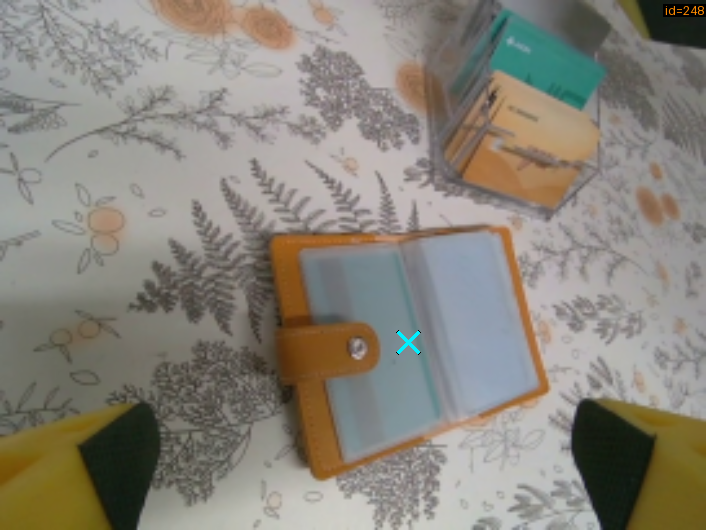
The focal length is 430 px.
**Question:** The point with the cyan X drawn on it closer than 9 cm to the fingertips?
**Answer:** no

